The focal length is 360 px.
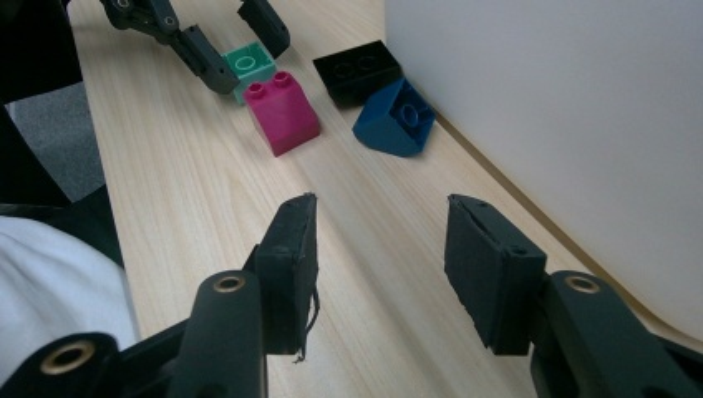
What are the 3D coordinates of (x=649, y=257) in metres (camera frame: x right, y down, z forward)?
(0.112, 0.022, 0.134)

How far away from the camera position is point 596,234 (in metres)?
0.15

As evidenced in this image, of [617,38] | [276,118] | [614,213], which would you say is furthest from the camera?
[276,118]

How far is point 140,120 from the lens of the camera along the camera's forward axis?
0.25 metres

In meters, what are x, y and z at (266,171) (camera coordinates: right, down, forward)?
(-0.050, -0.016, 0.213)

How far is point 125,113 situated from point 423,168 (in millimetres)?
210

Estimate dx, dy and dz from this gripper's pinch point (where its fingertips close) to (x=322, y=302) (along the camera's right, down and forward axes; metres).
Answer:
(-0.022, 0.042, 0.055)

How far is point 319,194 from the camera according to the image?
201mm

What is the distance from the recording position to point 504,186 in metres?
0.19

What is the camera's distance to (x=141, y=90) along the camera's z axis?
265 mm

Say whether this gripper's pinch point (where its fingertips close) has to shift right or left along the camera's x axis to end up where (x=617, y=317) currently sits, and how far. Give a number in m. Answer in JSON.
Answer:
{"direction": "right", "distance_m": 0.031}

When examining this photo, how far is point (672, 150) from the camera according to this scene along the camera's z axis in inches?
4.19

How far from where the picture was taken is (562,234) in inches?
6.95

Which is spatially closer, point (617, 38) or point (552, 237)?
point (617, 38)

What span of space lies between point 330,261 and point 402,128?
0.260 feet

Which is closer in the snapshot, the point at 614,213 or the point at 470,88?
the point at 614,213

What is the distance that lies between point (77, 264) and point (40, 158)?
1230 mm

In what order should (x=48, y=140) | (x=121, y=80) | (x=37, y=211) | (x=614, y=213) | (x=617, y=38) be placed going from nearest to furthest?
(x=617, y=38) < (x=614, y=213) < (x=121, y=80) < (x=37, y=211) < (x=48, y=140)

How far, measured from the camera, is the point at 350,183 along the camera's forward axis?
0.20 meters

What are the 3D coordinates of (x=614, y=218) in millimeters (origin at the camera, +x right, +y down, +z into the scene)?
(103, 8, 140)

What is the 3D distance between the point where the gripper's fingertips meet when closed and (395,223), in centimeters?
7.7

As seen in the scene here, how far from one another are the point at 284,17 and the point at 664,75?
278mm

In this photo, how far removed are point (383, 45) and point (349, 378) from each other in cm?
19.3

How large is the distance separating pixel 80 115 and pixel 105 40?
3.851ft

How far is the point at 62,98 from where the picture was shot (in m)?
1.28

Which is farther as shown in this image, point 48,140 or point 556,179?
point 48,140

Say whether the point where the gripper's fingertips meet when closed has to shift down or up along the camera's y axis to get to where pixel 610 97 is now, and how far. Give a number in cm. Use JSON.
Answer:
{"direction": "up", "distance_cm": 3.9}
